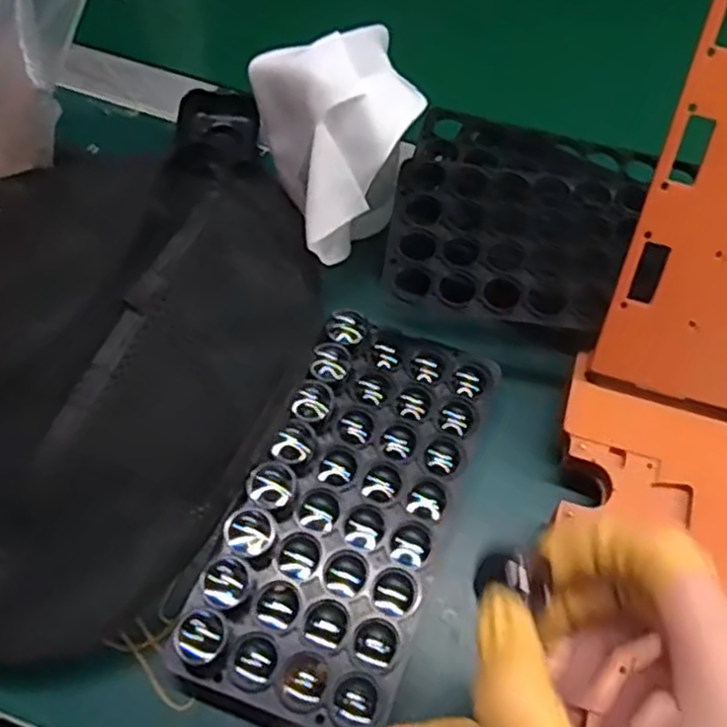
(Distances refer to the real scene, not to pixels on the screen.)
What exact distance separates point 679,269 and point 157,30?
677 mm

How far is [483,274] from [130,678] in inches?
10.17

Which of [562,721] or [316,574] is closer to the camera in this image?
[562,721]

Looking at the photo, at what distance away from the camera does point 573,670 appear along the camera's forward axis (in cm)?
24.9

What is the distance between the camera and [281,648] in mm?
343

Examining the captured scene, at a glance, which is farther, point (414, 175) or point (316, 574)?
point (414, 175)

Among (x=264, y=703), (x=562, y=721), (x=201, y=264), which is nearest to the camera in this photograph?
(x=562, y=721)

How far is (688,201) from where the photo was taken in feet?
1.12

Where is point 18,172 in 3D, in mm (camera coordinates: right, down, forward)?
(-194, -109, 435)

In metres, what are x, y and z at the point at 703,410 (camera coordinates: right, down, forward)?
(0.175, 0.024, 0.381)

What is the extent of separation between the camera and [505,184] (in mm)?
420

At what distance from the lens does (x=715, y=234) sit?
13.50 inches

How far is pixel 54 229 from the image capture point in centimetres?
43.0

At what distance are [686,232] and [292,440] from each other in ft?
0.70

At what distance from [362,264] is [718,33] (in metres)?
0.23

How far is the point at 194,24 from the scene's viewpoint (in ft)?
2.70

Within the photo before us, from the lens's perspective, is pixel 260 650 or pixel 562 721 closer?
pixel 562 721

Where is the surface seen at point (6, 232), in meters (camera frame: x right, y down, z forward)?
(-0.199, -0.074, 0.434)

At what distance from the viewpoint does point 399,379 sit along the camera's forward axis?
40.9 centimetres

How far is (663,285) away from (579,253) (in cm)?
5.5

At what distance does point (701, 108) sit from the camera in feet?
1.06

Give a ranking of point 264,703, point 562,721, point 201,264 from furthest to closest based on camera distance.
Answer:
point 201,264 > point 264,703 > point 562,721

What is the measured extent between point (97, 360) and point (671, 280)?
28.7 centimetres
